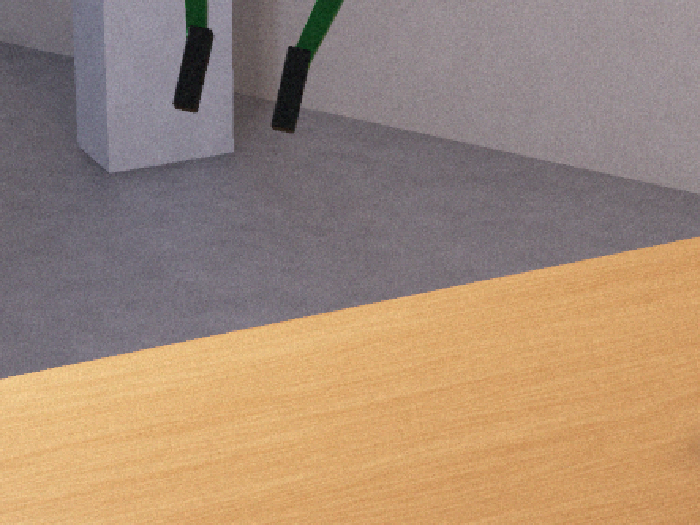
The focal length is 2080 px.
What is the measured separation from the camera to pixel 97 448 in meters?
1.019

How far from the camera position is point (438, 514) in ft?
3.169

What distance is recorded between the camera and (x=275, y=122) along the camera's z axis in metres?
0.712

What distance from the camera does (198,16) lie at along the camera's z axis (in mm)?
714

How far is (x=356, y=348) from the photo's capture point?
3.697ft

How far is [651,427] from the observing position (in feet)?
3.439

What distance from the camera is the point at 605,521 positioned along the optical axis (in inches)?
37.93

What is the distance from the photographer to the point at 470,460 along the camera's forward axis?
101.4 cm
